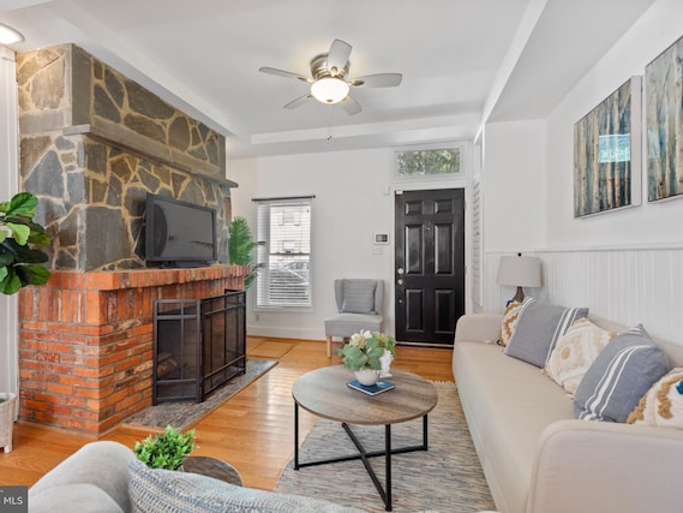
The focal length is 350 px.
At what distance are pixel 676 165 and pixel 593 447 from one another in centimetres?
147

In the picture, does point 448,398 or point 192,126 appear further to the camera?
point 192,126

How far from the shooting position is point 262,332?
510 cm

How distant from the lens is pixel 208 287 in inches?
136

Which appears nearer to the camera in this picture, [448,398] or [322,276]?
[448,398]

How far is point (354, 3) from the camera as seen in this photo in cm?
218

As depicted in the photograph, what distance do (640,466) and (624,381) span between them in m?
0.45

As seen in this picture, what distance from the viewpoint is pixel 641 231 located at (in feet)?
6.75

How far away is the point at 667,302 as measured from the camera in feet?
5.69

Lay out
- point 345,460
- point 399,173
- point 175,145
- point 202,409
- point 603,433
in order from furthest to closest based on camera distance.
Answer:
point 399,173, point 175,145, point 202,409, point 345,460, point 603,433

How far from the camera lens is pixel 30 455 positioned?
2.04 meters

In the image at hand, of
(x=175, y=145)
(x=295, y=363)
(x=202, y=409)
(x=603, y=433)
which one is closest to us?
(x=603, y=433)

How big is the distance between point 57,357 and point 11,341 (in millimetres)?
374

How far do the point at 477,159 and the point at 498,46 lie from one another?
5.68ft

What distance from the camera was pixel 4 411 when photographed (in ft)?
6.60

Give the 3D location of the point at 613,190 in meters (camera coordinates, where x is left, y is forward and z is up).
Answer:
(-1.70, 2.26, 0.41)

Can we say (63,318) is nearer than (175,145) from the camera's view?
Yes

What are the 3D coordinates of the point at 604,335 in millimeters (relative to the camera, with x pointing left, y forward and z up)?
(-1366, 1888, -413)

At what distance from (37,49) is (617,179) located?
156 inches

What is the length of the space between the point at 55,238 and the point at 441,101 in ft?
11.7

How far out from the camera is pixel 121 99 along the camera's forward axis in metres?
2.70

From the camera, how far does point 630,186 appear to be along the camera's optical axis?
2.08 metres

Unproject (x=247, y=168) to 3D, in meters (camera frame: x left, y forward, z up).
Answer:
(1.40, 5.17, 1.30)
